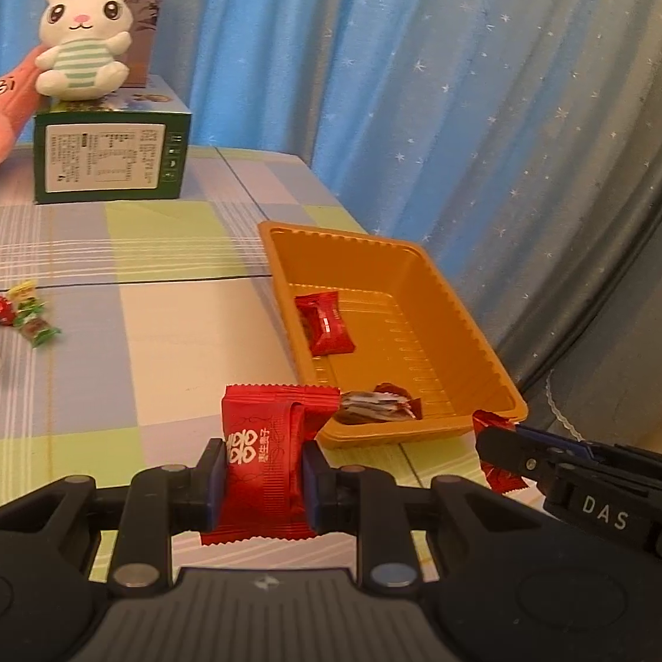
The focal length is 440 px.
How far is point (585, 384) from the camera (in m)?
1.012
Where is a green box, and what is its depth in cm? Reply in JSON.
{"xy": [112, 158], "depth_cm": 50.8}
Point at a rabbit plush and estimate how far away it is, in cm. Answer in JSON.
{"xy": [82, 40], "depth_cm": 41.5}
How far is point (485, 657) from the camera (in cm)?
4.0
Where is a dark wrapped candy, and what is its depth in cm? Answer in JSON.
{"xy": [371, 409], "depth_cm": 31.3}
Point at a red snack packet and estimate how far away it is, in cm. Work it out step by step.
Pixel: (262, 441)
Opposite edges: (259, 537), (283, 384)
Size in the image = sqrt((283 - 259)^2 + (537 - 384)^2) = 155 px
True size: about 5.1 cm
Depth = focal length * true size / size in the image = 440 * 5.1 / 155 = 14.5 cm
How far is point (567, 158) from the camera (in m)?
0.844
